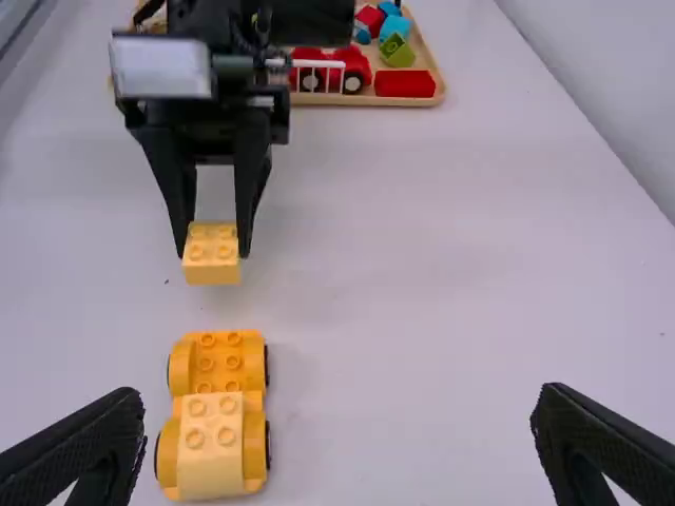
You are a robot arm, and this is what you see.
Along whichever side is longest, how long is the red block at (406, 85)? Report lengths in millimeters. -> Roughly 70 millimetres.
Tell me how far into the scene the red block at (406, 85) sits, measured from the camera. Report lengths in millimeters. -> The camera is 465 millimetres from the red block at (406, 85).
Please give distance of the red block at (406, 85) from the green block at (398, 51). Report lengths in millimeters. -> 76 millimetres or so.
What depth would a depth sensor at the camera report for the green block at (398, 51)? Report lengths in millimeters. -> I'd estimate 509 millimetres.
